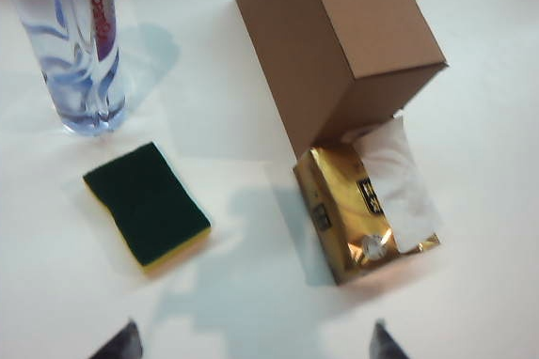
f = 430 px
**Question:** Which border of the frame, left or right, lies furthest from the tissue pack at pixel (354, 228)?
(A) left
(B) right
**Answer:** A

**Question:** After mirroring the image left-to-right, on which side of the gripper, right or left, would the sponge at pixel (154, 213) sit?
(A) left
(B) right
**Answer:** B

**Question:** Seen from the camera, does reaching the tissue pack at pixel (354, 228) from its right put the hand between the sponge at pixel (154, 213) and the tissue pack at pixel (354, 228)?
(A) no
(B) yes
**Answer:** A

